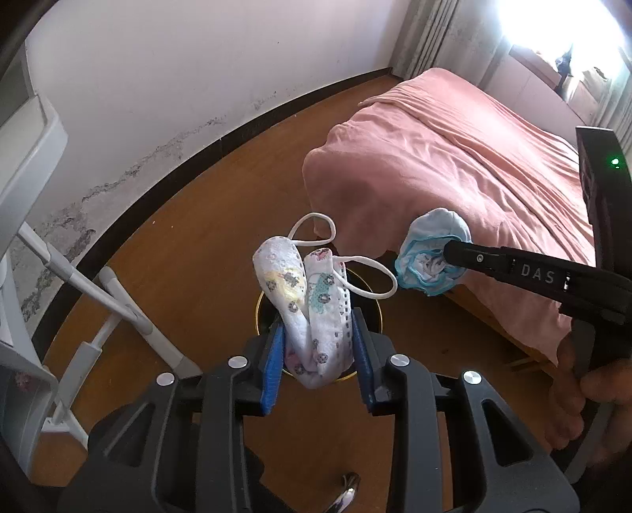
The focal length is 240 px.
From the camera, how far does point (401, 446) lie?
0.141 ft

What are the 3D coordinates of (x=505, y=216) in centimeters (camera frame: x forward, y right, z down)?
(40.3, 40.7, -8.7)

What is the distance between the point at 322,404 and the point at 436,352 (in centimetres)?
37.6

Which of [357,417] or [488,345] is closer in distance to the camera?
[357,417]

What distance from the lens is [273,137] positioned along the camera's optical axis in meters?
1.053

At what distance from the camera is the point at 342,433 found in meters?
0.526

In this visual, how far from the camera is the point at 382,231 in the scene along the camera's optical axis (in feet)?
1.427

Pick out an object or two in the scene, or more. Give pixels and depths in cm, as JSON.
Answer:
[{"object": "pink cover", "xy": [466, 166], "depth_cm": 49.0}, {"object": "white patterned face mask", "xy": [306, 300], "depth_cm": 12.1}]

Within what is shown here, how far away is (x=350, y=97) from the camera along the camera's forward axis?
57.63 inches

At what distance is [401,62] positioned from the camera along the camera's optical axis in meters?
1.835

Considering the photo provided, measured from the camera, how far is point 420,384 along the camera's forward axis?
0.062m

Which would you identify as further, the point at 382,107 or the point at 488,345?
the point at 488,345

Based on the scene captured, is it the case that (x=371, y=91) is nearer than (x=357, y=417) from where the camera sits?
No

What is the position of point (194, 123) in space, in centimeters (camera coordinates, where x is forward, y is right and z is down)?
(69.3, -44.1, -47.9)

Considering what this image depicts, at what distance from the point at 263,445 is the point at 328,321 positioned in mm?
607

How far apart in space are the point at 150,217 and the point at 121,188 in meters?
0.183

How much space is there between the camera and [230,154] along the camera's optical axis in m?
0.950

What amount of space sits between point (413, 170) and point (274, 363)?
16.03 inches
